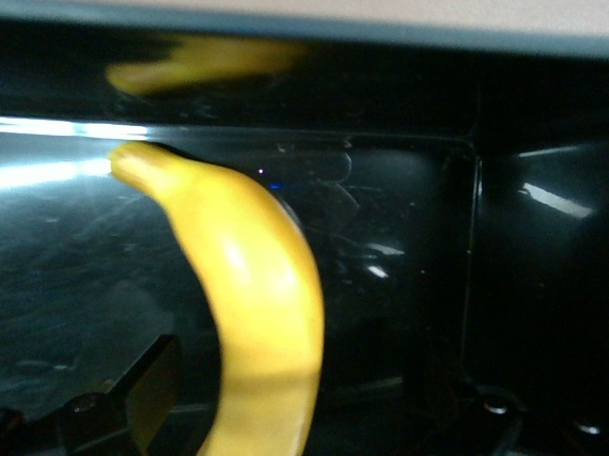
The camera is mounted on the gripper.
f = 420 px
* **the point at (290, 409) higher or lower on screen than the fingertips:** lower
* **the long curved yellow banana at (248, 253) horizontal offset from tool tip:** 1.5 centimeters to the left
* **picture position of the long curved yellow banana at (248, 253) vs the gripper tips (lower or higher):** higher
